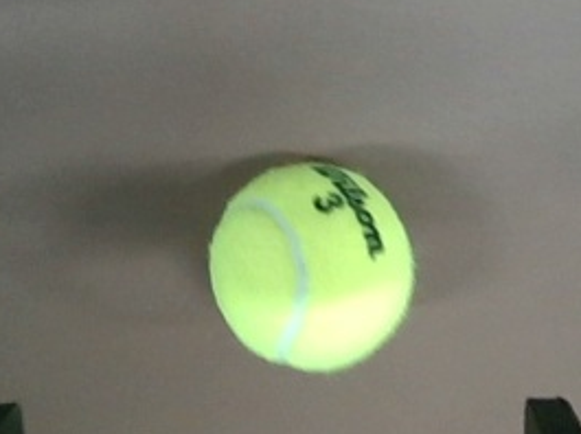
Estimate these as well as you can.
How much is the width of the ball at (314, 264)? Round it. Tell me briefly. It measures about 6 cm.
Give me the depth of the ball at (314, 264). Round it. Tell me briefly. Close to 25 cm.
